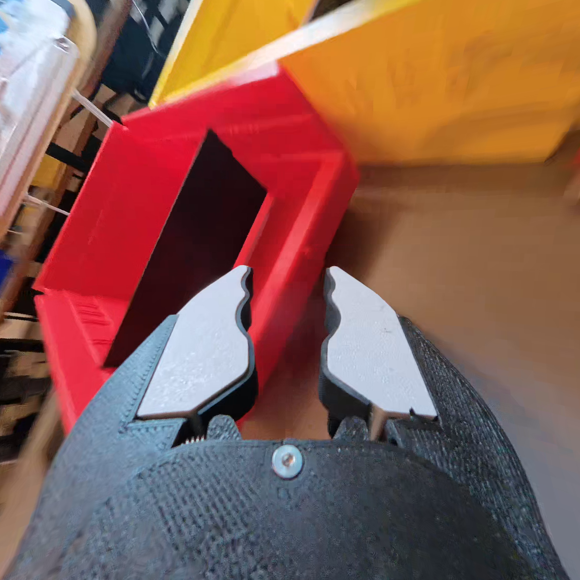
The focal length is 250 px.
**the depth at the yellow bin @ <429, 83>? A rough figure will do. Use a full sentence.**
The distance between the lens and the yellow bin @ <429, 83> is 11 centimeters.

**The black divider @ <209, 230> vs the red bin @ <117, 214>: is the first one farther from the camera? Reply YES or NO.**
NO

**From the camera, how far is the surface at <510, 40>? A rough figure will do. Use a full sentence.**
Seen from the camera, the surface at <510, 40> lies at a depth of 9 centimeters.

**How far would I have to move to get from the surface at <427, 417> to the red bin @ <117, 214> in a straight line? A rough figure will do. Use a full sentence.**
The red bin @ <117, 214> lies at a distance from the surface at <427, 417> of about 37 centimeters.

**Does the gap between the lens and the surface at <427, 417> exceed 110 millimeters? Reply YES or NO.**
NO

